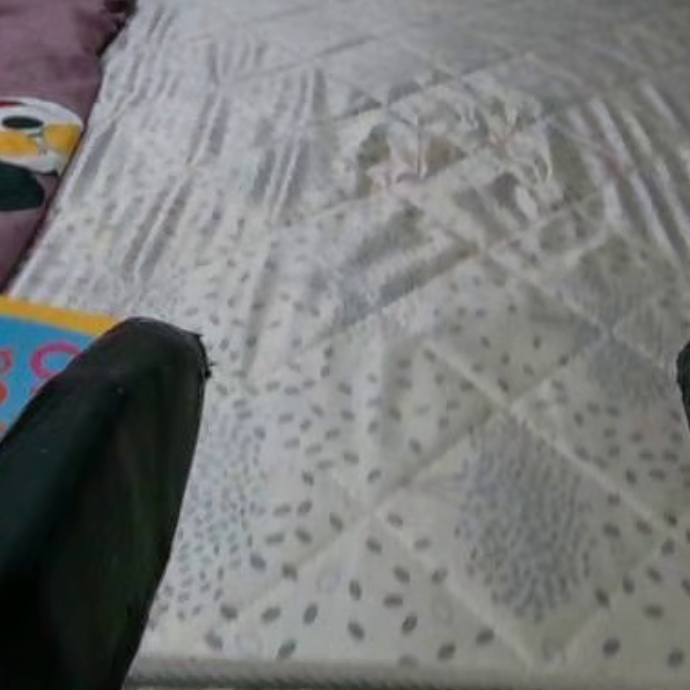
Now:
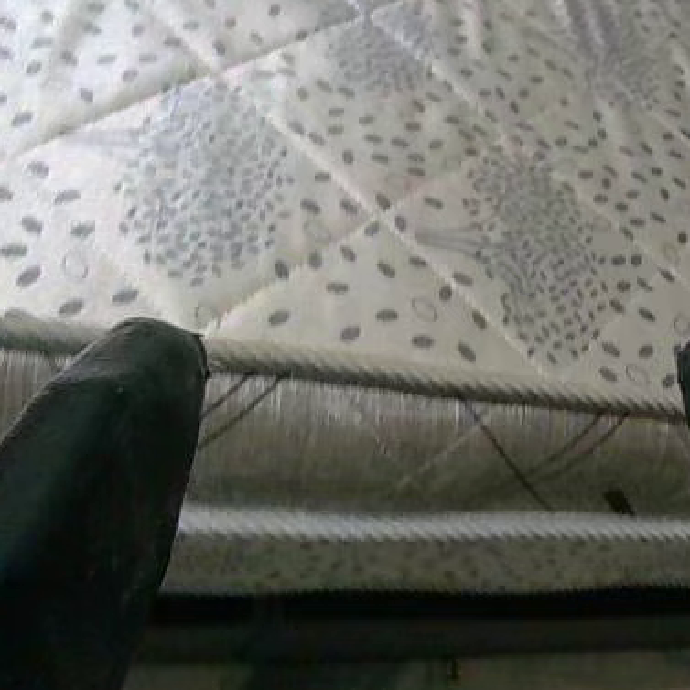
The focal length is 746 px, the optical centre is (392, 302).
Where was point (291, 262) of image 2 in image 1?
[609, 589]
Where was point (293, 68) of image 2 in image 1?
[565, 395]
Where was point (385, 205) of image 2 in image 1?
[673, 522]
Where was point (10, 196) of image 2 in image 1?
[379, 548]
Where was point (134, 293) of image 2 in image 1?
[491, 633]
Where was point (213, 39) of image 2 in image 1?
[496, 378]
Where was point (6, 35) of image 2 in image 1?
[346, 399]
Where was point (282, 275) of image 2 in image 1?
[604, 603]
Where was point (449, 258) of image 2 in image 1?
out of view
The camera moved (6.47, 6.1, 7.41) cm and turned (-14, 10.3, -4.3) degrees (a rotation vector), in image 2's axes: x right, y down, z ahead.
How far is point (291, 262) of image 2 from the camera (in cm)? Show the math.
Match in image 1: (609, 589)
Lens distortion: small
With the camera's turn undone = (609, 589) rotated by (14, -10.3, 4.3) degrees = (447, 397)
Parallax in x = 447 − 291 = 156 px
Pixels from centre = 447 − 392 = 55 px
Depth = (focal length × move right − pixels from centre × move ahead) ÷ parallax = (746 × 6.47 − 55 × 7.41) ÷ 156 = (4826.62 − 407.55) ÷ 156 = 4419.07 ÷ 156 = 28.3 cm
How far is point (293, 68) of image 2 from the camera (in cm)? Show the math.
Match in image 1: (565, 395)
Lens distortion: small
With the camera's turn undone = (565, 395) rotated by (14, -10.3, 4.3) degrees = (427, 219)
Parallax in y = 219 − 68 = 151 px
Pixels from centre = 219 − 302 = -83 px
Depth = (focal length × move down − pixels from centre × move ahead) ÷ parallax = (746 × 6.1 − (-83) × 7.41) ÷ 151 = (4550.6 − (-615.03)) ÷ 151 = 5165.63 ÷ 151 = 34.2 cm
